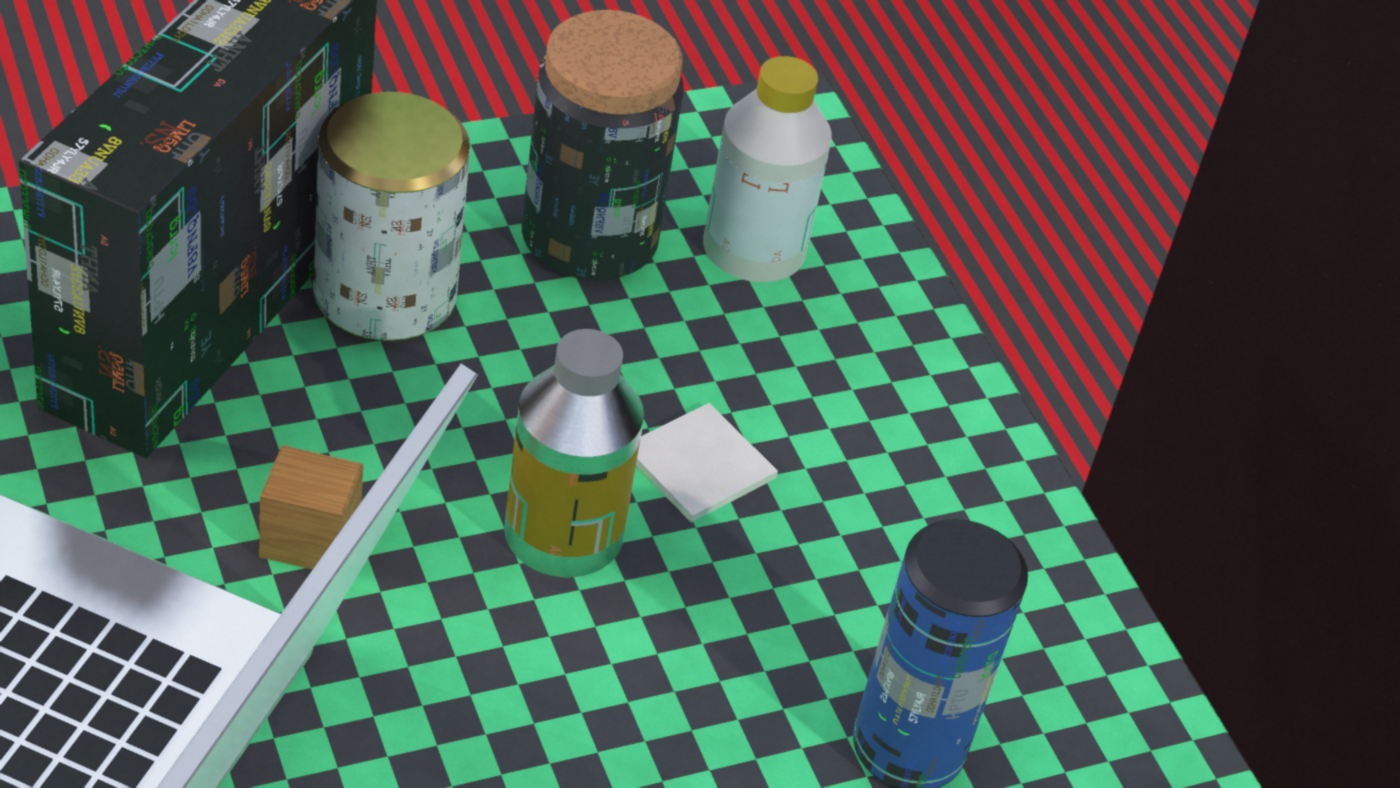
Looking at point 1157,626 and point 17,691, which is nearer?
point 17,691

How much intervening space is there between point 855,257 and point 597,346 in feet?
0.941

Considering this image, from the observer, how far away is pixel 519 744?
114.4cm

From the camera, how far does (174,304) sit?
46.82 inches

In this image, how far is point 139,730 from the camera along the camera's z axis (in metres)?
1.107

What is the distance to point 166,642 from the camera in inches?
44.99

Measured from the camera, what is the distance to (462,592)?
1.200 m

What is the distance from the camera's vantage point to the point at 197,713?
1118 millimetres

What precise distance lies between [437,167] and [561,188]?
0.302 feet

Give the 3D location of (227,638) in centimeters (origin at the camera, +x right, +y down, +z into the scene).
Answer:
(-21.3, 11.0, 114.9)

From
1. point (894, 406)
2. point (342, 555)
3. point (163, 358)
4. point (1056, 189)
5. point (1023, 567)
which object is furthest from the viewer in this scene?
point (1056, 189)

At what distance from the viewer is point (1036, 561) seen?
4.141 feet

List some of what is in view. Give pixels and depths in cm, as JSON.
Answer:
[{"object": "can", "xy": [389, 215], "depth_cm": 124.1}, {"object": "bottle", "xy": [574, 459], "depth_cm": 115.6}]

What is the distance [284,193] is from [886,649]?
0.384 metres

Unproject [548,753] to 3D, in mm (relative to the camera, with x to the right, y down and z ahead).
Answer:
(-68, 161, 1143)

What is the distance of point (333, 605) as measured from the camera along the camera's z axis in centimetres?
107.9

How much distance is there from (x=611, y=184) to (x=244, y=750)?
356 millimetres

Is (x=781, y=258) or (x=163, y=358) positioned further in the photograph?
(x=781, y=258)
